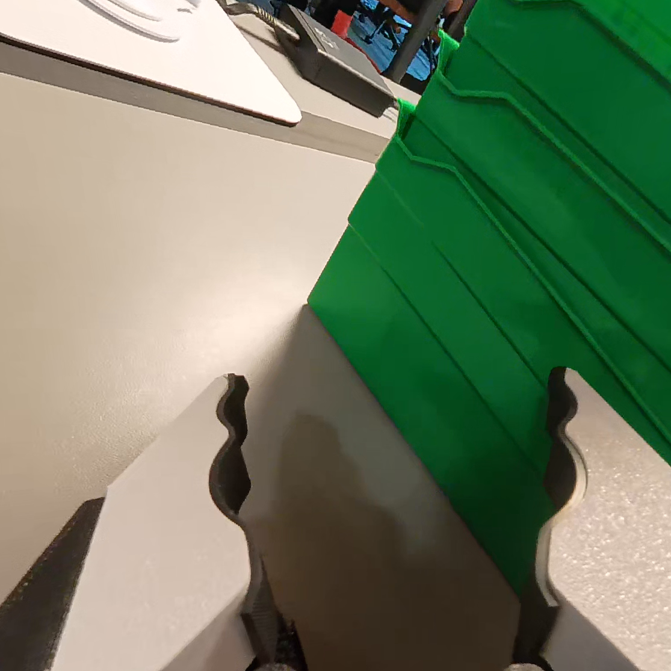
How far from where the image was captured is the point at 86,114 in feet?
0.866

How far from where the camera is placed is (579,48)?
153 mm

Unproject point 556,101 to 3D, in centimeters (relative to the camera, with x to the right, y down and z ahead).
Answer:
(7.0, -7.0, 15.7)

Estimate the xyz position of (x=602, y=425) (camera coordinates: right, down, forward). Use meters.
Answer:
(0.058, 0.020, 0.097)

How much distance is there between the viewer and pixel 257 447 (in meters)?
0.182

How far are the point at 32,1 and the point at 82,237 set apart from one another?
0.525 ft

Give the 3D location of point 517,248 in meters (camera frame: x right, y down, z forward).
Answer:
(0.064, -0.028, 0.168)

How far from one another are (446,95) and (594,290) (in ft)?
0.278

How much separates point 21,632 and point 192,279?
6.81 inches

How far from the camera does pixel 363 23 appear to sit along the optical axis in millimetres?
5164

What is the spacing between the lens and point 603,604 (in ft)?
0.192

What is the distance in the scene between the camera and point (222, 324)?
0.711 feet

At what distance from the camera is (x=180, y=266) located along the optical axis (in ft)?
0.744

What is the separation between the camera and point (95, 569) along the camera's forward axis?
0.074 m

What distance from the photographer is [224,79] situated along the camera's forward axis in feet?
1.224
